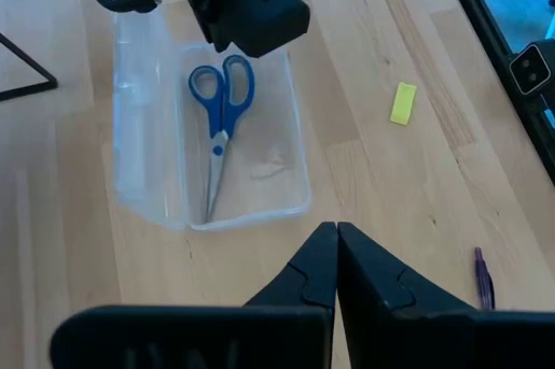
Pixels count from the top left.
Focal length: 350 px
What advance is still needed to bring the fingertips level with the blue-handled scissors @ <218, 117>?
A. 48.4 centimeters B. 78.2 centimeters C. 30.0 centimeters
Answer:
C
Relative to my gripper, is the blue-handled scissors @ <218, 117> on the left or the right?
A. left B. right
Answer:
A
